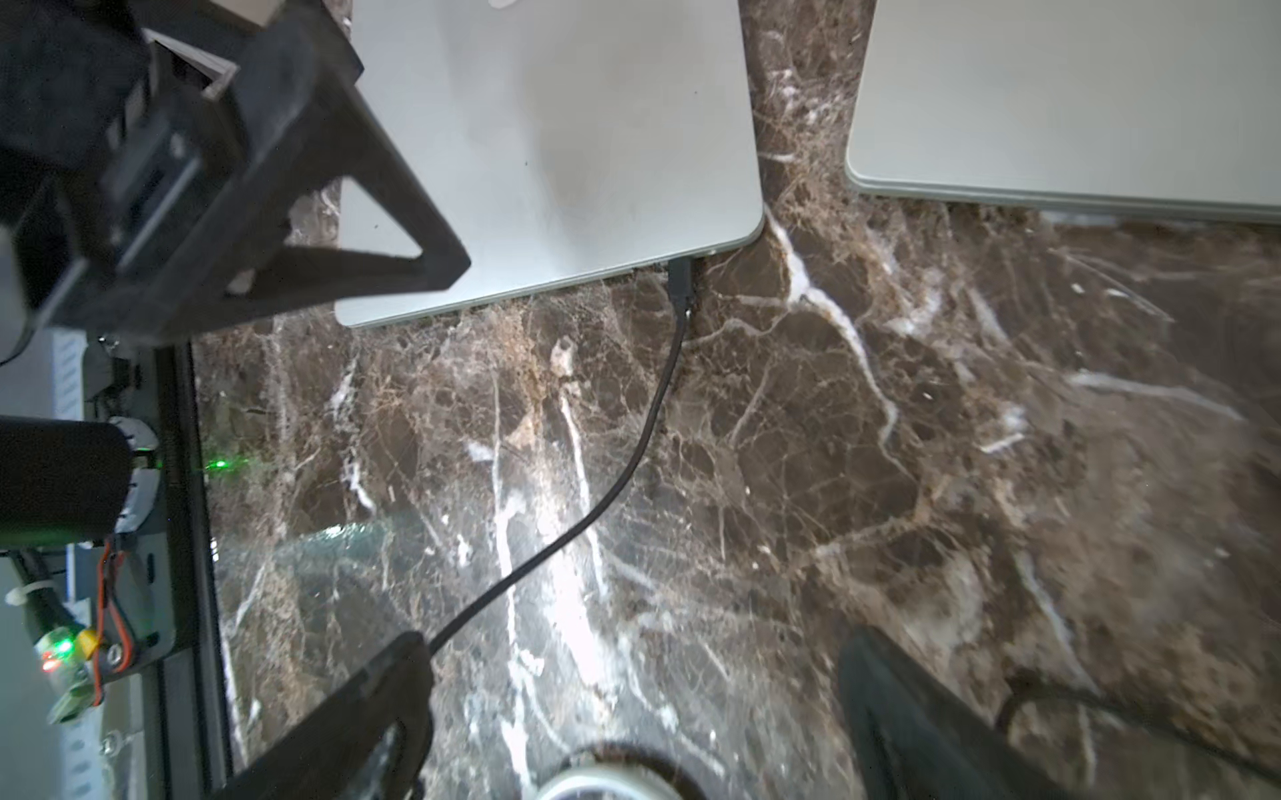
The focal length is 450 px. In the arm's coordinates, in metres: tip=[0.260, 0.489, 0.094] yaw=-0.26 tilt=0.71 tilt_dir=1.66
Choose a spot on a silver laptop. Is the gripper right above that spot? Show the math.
Silver laptop: pixel (1109, 107)
Going straight down, the gripper lands at: (698, 583)
Gap right in the image ≈ 0.134 m
Gap up in the image ≈ 0.142 m
Image right, in the arm's axes = (cos(yaw), sin(yaw)) = (cos(-0.26), sin(-0.26)) = (0.966, -0.257)
Image up, in the arm's axes = (-sin(yaw), cos(yaw)) = (0.257, 0.966)
Move = gap right · image right + gap up · image up = 0.134 · (0.966, -0.257) + 0.142 · (0.257, 0.966) = (0.166, 0.103) m
New position = tip + move = (0.260, 0.489) + (0.166, 0.103) = (0.426, 0.592) m
Distance to move = √(0.166² + 0.103²) = 0.195 m
Lined up (within 0.02 m)? 0.195 ≥ 0.02, so no
